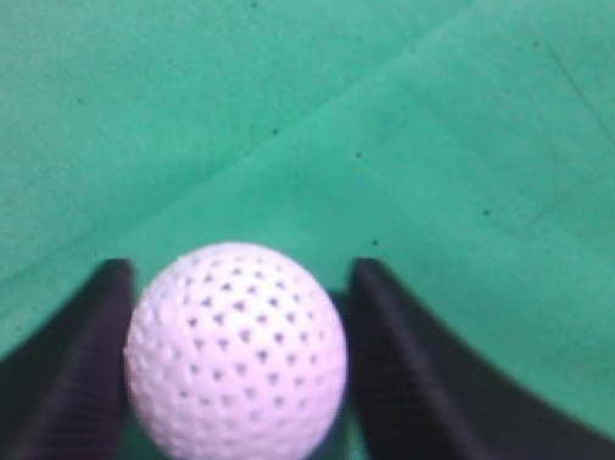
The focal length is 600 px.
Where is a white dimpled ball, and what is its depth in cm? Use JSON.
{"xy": [238, 351], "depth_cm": 9.4}
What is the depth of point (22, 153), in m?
0.14
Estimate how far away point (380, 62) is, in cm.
14.2
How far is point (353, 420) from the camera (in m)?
0.14
